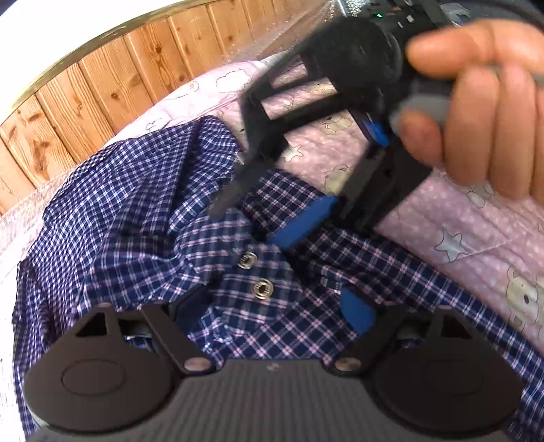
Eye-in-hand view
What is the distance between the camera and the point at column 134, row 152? 32.2 cm.
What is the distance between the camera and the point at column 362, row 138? 32.5 cm.
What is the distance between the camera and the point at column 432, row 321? 7.3 cm.
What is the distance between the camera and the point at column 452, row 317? 7.3 cm.
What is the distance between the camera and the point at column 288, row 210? 25.2 cm.
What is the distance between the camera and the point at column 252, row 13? 42.1 cm.
